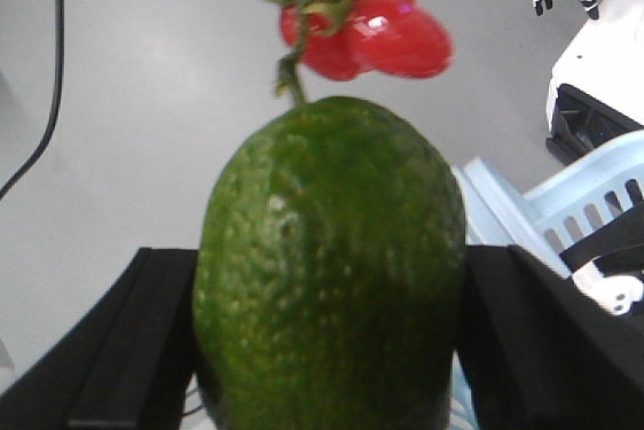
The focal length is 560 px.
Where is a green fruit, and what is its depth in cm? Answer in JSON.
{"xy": [327, 287], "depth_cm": 9.0}
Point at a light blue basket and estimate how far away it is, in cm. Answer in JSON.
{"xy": [641, 163], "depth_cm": 40.3}
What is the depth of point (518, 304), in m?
0.096
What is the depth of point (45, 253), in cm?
137.8
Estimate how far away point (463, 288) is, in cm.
10.7
